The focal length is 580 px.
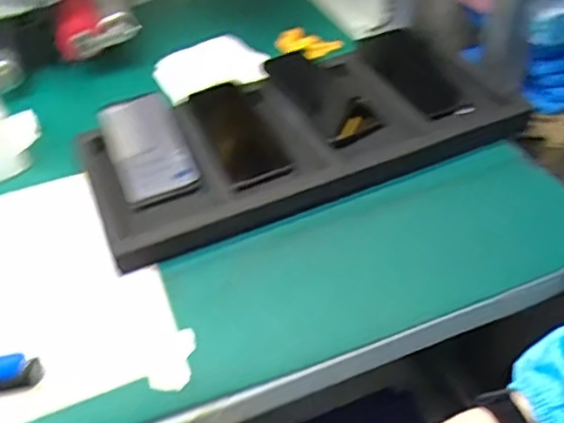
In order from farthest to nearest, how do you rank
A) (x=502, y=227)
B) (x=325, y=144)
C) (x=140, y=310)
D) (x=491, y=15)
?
1. (x=491, y=15)
2. (x=325, y=144)
3. (x=502, y=227)
4. (x=140, y=310)

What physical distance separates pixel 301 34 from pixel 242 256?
44.1 centimetres

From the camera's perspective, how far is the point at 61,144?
2.591ft

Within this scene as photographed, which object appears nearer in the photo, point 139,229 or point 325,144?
point 139,229

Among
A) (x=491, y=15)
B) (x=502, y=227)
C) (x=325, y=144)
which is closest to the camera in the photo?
(x=502, y=227)

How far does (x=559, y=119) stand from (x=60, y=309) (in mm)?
611

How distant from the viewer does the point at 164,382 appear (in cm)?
47.7

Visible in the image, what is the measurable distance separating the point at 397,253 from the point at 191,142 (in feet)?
0.870

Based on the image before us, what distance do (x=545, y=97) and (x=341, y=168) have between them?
0.355m

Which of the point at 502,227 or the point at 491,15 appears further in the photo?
the point at 491,15

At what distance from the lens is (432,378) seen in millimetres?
1167

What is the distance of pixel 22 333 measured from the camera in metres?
0.535

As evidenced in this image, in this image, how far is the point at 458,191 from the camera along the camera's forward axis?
595mm

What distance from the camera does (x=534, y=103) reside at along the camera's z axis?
788 millimetres

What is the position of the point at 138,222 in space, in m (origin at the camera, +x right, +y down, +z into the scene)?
(-0.145, 0.011, 0.589)

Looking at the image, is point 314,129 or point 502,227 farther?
point 314,129

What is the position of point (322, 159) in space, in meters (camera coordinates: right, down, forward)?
(0.043, -0.055, 0.617)

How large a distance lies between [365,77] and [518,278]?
1.001 ft

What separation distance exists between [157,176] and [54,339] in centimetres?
20.1

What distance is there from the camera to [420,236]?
62.2 cm

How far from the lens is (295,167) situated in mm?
629

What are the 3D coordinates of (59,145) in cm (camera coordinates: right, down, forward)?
(-30.0, -8.9, 78.8)

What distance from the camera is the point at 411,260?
62.8 centimetres
